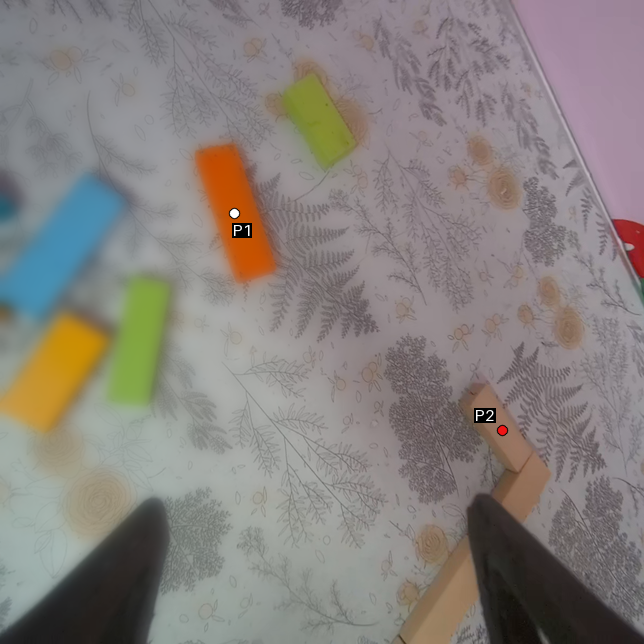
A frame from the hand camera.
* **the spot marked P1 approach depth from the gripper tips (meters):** 0.196
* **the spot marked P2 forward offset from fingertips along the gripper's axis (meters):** 0.179
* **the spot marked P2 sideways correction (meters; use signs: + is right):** 0.161
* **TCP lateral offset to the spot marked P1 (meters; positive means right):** -0.059
